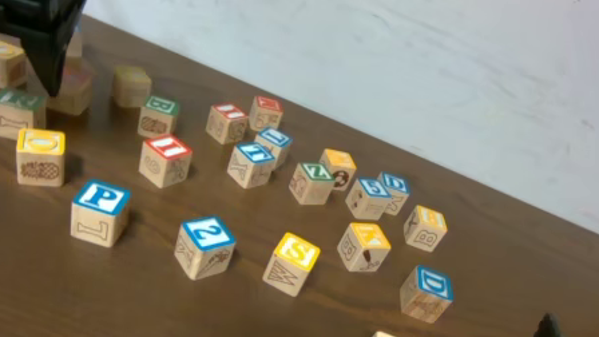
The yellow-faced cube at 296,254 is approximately 2.8 cm in width.
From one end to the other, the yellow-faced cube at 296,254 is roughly 4.1 cm.
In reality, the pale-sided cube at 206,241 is 4.3 cm wide.
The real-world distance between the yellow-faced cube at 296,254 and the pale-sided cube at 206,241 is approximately 6.5 cm.
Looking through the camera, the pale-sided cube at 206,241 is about 29.7 cm away.
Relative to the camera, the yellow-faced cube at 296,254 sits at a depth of 31.9 cm.
